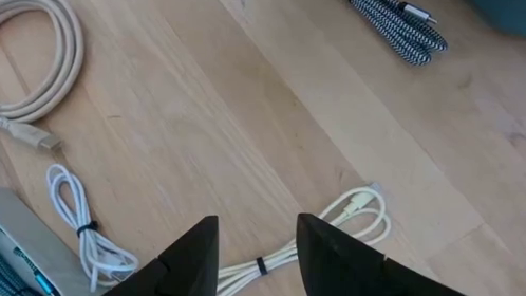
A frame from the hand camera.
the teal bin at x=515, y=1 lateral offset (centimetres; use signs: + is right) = 17.9
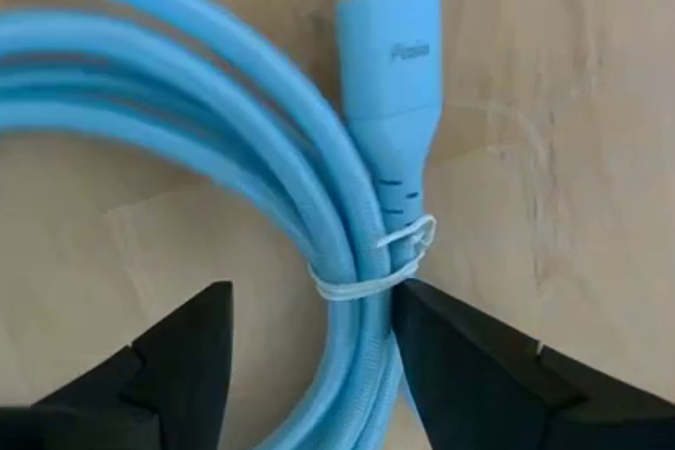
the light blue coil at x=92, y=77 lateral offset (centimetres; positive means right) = -4.2
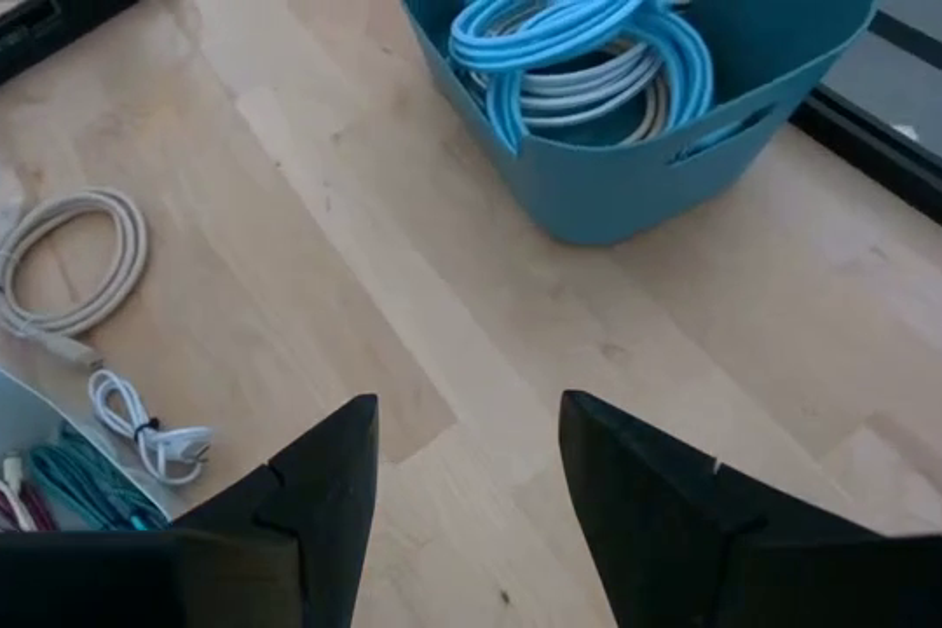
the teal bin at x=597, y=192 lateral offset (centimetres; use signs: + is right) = 8.7
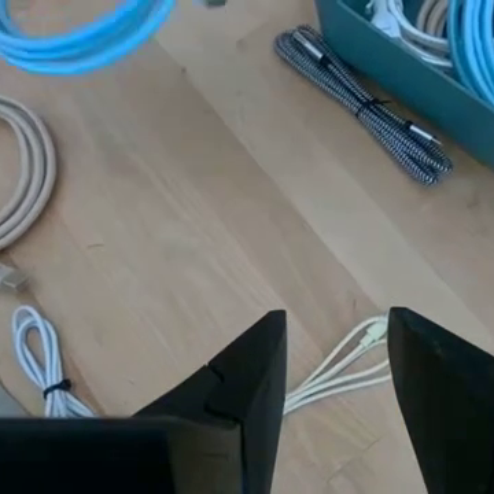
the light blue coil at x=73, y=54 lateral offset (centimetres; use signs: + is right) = -13.7
